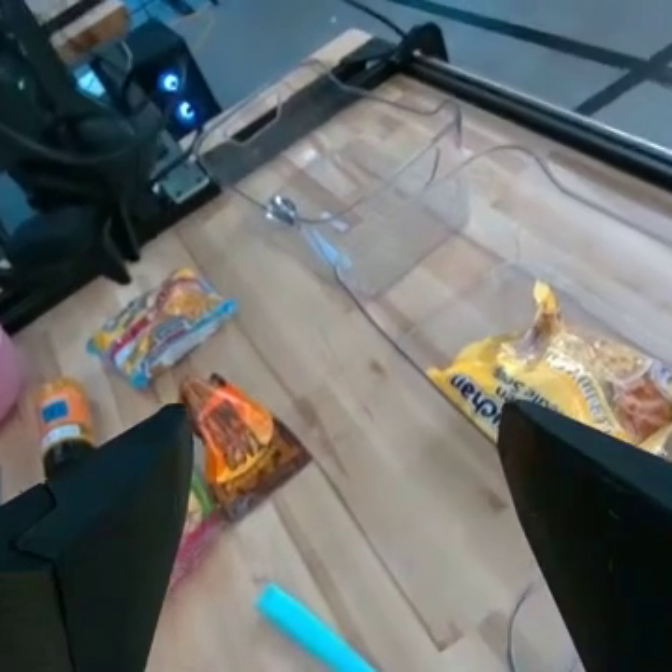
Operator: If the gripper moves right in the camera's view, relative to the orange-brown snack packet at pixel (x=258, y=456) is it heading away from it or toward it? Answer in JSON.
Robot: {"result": "away from it"}
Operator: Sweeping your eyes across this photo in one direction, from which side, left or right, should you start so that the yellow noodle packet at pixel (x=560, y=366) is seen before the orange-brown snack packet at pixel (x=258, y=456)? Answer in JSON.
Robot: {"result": "right"}
